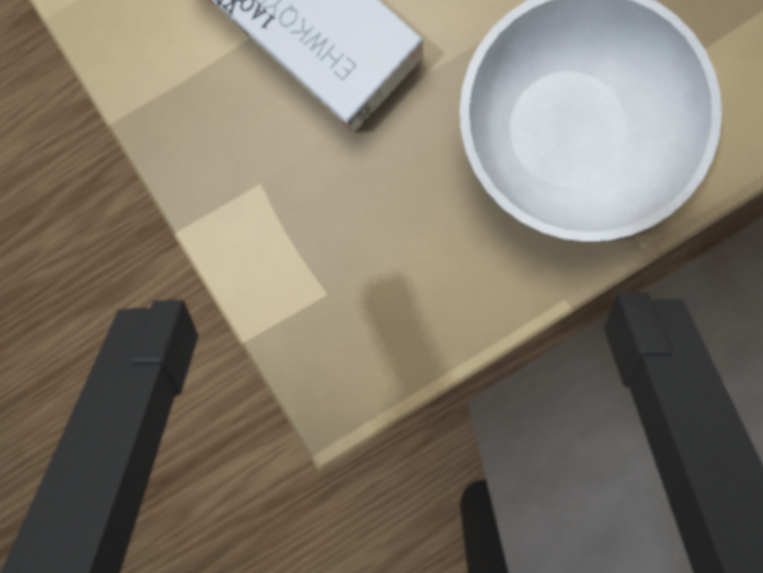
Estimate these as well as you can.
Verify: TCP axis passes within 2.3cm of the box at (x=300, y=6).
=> No
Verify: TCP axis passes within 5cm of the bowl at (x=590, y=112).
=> No
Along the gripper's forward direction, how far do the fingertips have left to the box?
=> Depth-wise, along the approach, the box lies in front of the fingers by 12.9cm.
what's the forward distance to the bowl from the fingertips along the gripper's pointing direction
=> To be level with the bowl, the gripper must still advance 11.2cm.
